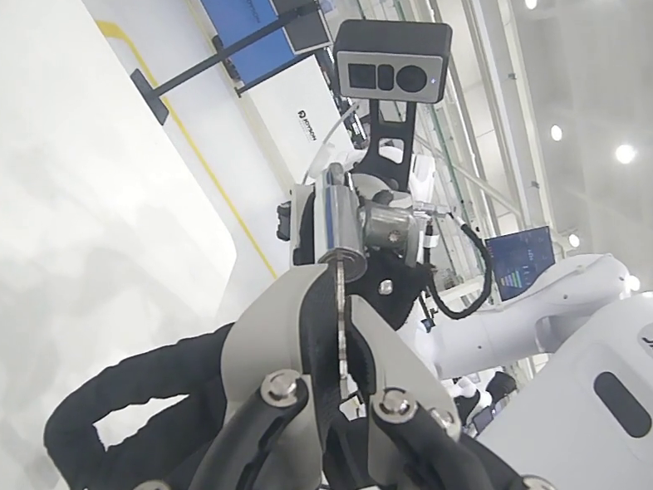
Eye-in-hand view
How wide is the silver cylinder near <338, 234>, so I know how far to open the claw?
~18 mm
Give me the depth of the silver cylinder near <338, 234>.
~152 mm
